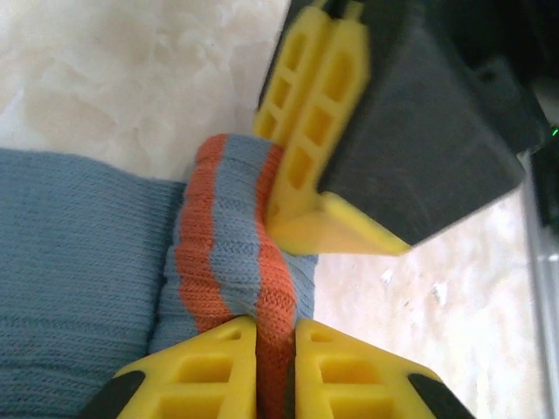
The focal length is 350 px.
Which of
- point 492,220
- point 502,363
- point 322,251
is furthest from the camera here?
point 492,220

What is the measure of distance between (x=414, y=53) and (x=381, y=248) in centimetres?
4.7

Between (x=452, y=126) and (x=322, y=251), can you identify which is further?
(x=322, y=251)

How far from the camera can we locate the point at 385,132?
0.065 meters

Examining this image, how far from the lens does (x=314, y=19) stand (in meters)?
0.086

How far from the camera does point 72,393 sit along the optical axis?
8.2 cm

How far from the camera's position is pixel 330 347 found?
0.074m

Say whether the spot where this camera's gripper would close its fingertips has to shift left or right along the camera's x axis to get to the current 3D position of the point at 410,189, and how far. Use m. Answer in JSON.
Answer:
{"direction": "right", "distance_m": 0.030}

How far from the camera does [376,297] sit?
6.37 inches

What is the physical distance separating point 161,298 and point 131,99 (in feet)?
0.250

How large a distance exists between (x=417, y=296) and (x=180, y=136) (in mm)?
140

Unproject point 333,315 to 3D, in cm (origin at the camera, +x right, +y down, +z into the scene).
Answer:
(2.5, 4.4, 14.5)

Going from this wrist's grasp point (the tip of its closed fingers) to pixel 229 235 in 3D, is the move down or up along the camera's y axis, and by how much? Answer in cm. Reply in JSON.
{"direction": "up", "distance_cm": 2.9}

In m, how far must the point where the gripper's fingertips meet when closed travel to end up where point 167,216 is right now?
0.051

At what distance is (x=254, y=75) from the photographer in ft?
0.538

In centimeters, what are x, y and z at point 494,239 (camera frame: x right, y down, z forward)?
(15.6, 1.9, 24.1)

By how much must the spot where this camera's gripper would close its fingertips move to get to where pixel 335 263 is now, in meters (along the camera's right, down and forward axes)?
(0.027, -0.011, 0.061)

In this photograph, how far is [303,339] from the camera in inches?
3.08

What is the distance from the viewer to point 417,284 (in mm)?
181

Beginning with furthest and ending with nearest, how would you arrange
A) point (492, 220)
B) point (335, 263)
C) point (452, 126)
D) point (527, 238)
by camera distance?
point (527, 238)
point (492, 220)
point (335, 263)
point (452, 126)

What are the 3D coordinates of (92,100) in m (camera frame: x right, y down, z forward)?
(-0.063, -0.039, 0.118)

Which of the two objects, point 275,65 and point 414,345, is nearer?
point 275,65

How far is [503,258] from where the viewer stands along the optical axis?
0.785 ft

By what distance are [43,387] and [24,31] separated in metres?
0.110

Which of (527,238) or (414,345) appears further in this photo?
(527,238)

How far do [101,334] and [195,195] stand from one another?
4.3 centimetres

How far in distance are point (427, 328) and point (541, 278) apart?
152 mm
